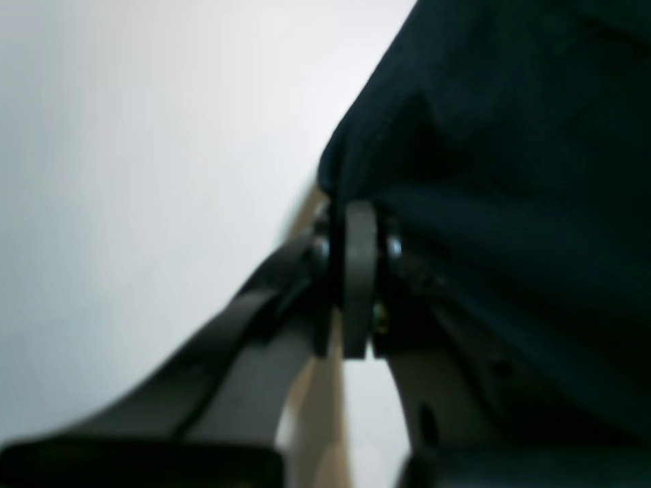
(1) Locate the black cloth with one point.
Solution: (582, 204)
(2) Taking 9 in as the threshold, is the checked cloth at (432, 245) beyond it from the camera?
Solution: No checked cloth in view, so I can't say.
(3) Let me know the depth of the point at (319, 51). (in inches) Use a full sentence.
Solution: From where the picture was taken, the point at (319, 51) is about 6.3 in away.
